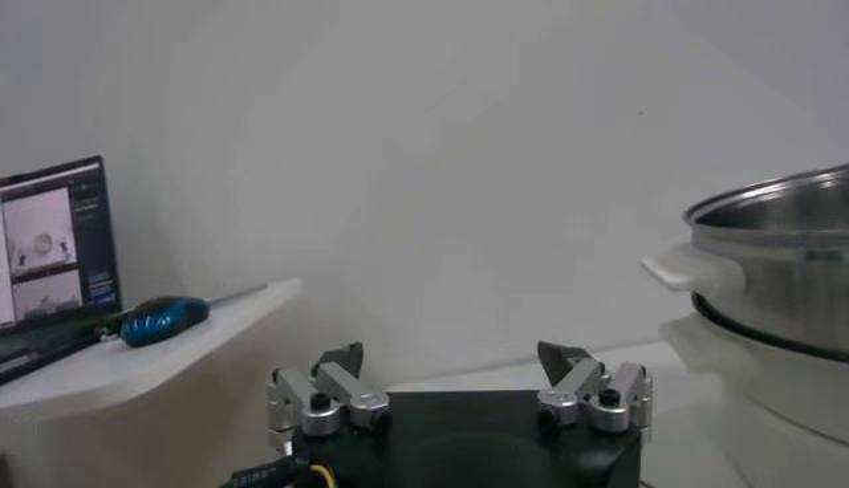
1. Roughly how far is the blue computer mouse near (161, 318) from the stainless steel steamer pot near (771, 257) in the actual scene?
49.7 cm.
